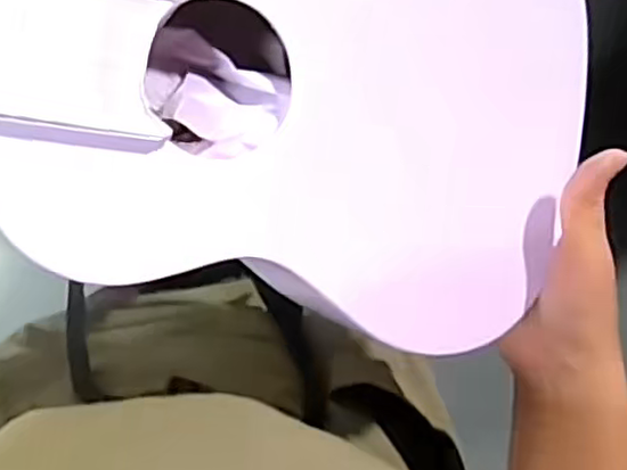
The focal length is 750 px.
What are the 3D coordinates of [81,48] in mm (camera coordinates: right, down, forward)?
(-76, -62, 244)

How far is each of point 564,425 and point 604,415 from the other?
0.061 feet

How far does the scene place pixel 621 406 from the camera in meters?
0.357

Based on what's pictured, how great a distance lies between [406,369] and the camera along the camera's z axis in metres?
0.540

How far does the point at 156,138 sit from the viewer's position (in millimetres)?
261

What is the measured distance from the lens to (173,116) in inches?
11.08

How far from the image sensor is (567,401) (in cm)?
36.0

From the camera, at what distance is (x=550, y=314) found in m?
0.362

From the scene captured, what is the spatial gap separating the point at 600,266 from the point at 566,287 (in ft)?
0.059

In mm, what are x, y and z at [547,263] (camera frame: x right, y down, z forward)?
(112, 12, 360)

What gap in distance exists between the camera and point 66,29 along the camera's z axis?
0.795ft

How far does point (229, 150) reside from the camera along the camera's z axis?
28.8 cm

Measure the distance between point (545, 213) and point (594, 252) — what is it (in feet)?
0.094

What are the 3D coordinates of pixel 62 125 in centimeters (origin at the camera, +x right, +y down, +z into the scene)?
(-8.3, -3.7, 24.7)

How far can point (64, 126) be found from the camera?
0.814ft
